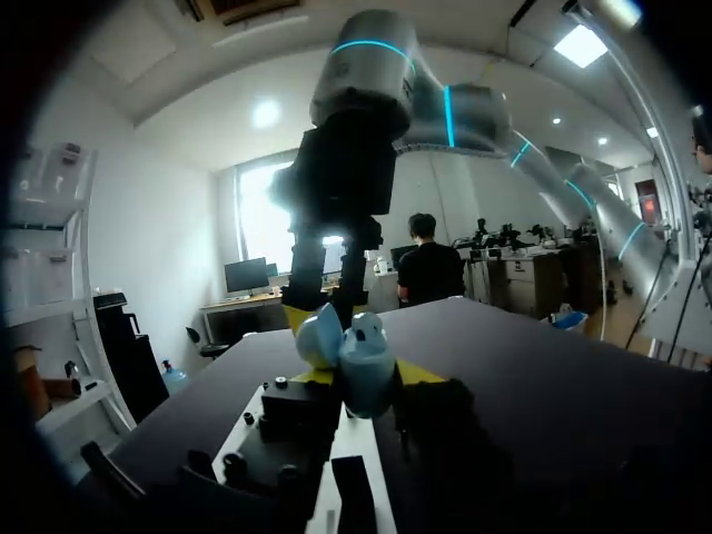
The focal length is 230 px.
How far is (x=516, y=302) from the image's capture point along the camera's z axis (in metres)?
1.555

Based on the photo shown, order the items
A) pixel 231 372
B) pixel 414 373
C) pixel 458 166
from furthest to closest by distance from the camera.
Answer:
1. pixel 458 166
2. pixel 231 372
3. pixel 414 373

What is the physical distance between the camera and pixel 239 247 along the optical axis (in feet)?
8.553

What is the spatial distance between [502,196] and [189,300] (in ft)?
12.782

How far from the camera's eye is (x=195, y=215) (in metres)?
2.069

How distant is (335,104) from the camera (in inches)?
5.91

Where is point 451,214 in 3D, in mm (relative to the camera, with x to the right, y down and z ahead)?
(1059, -725, 2736)

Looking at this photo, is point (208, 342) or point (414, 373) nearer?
point (414, 373)

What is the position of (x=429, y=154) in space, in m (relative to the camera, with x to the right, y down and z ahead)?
(0.819, -1.521, 2.669)

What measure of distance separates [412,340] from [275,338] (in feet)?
1.226

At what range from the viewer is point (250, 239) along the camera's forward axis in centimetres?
263.8

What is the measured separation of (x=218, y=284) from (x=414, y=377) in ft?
9.787

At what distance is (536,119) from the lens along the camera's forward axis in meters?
2.032

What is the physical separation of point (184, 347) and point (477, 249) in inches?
117.11

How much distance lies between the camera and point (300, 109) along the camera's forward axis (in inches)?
72.00

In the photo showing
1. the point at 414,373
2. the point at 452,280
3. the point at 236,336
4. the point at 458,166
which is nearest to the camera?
the point at 414,373

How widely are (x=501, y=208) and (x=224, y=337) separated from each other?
382.0 centimetres

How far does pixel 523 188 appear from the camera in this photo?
8.572 ft

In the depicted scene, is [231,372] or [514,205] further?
[514,205]

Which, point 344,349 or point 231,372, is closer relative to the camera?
point 344,349

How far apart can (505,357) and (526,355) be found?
3.2 cm

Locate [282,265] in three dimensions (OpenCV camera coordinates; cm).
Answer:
(-100.8, -8.1, 267.6)

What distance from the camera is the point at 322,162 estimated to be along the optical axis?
0.155 metres
